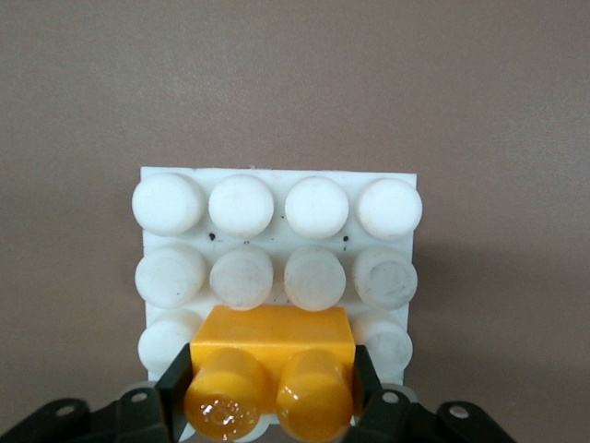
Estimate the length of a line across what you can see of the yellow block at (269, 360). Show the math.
True size ≈ 4.4 cm
Opposite edges: (269, 412), (270, 305)
Size in the image = √((270 − 269)² + (412 − 305)²) = 107 px
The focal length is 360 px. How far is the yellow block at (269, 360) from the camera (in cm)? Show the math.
Distance from the camera = focal length × true size ÷ size in the image = 360 × 4.4 ÷ 107 = 14.8 cm
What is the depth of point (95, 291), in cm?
17.7
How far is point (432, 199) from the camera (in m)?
0.175
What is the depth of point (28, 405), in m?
0.184
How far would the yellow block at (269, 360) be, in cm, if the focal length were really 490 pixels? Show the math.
Distance from the camera = focal length × true size ÷ size in the image = 490 × 4.4 ÷ 107 = 20.1 cm
